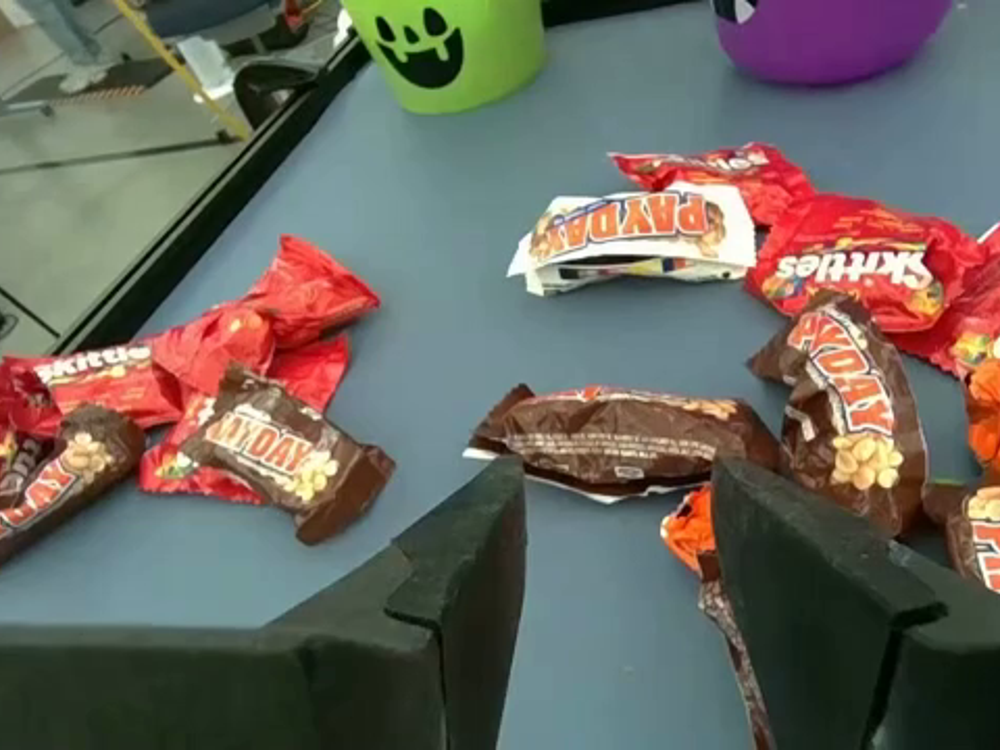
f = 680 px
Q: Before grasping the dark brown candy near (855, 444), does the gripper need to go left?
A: No.
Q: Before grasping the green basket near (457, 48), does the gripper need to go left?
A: Yes.
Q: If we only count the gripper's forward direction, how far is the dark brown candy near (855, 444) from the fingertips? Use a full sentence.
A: Depth-wise, along the approach, the dark brown candy near (855, 444) lies in front of the fingers by 0.063 meters.
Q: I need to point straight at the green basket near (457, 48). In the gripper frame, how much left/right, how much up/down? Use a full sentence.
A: The alignment correction needed for the green basket near (457, 48) in the tool frame is 0.072 meters left and 0.106 meters up.
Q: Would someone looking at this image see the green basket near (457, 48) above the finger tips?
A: Yes.
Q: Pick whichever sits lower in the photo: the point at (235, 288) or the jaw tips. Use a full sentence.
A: In the photo, the jaw tips appear lower than the point at (235, 288).
